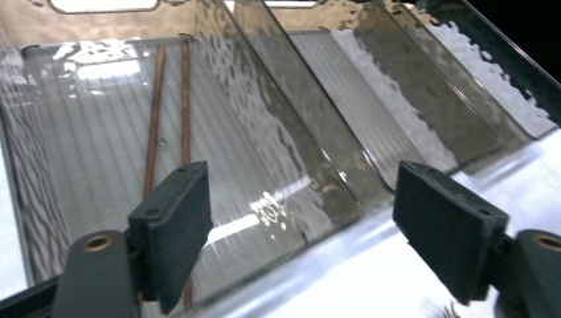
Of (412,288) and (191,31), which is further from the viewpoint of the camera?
(191,31)

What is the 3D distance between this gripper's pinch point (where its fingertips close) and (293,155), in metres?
0.098

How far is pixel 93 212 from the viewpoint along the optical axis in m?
0.190

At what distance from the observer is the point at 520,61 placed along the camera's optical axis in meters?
0.382

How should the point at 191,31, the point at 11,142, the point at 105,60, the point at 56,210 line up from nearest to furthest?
the point at 11,142 < the point at 56,210 < the point at 105,60 < the point at 191,31

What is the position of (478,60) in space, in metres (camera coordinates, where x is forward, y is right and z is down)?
(0.421, 0.292, -0.146)

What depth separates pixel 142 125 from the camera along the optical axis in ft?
0.773

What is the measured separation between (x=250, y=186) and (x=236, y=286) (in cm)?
8.8

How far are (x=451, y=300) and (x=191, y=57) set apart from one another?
32.9cm

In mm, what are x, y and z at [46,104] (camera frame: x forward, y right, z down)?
(220, -181, -43)

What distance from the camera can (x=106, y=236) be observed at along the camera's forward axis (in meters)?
0.066

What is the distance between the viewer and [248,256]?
20.7cm

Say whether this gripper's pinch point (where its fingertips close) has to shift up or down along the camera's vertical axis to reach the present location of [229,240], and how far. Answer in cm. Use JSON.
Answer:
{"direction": "down", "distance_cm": 5.2}

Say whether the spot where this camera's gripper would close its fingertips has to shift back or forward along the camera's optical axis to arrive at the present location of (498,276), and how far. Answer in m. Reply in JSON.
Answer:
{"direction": "back", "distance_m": 0.049}

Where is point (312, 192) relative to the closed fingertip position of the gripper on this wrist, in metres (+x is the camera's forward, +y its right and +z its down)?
(0.091, 0.013, 0.016)

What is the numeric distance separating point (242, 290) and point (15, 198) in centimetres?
13.7

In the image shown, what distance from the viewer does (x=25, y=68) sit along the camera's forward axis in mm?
231

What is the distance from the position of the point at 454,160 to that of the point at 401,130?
2.62 inches

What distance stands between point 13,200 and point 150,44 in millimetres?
209

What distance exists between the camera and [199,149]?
241mm

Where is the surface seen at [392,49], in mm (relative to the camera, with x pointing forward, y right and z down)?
(328, 128, -125)

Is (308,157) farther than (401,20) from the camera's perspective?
No

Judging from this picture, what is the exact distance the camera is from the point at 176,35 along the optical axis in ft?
0.987

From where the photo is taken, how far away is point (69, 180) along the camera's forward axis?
196 millimetres

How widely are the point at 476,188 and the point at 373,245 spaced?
0.169 metres

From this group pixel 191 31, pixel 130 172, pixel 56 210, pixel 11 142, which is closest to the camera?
pixel 11 142

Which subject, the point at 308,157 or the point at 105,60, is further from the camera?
the point at 105,60
